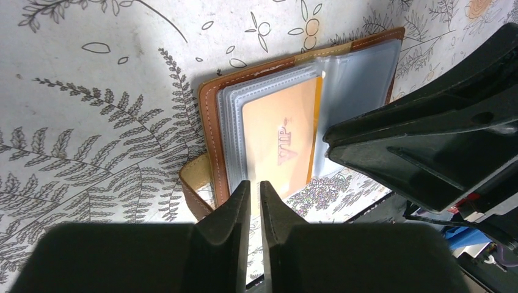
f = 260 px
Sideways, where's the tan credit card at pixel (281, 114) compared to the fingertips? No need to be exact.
It's 14mm right.

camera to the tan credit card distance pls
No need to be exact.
The camera is 144mm from the tan credit card.

